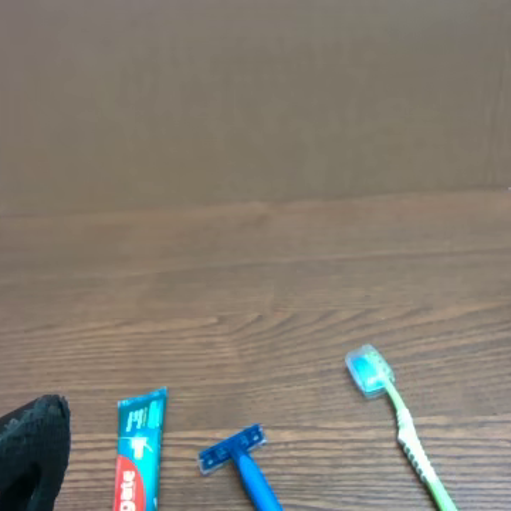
If every pixel's y is replaced by the image height minus y, which side of the Colgate toothpaste tube at (141, 426) does the blue razor at (234, 447) land on, right or left? right
Should someone push the Colgate toothpaste tube at (141, 426) rightward, as the camera sees it, to bring it within the gripper's reach? yes
